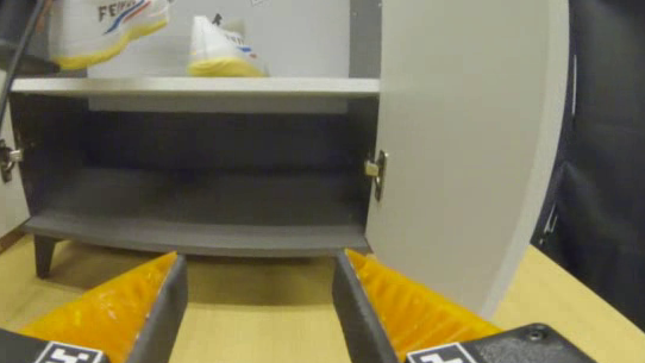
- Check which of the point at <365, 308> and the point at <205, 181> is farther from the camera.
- The point at <205, 181>
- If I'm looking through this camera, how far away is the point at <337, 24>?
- 23.9 inches
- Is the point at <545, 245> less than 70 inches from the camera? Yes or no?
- Yes
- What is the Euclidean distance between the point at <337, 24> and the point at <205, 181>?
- 14.8 inches
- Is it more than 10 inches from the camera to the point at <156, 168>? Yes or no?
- Yes
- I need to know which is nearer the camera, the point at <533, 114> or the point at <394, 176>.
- The point at <533, 114>
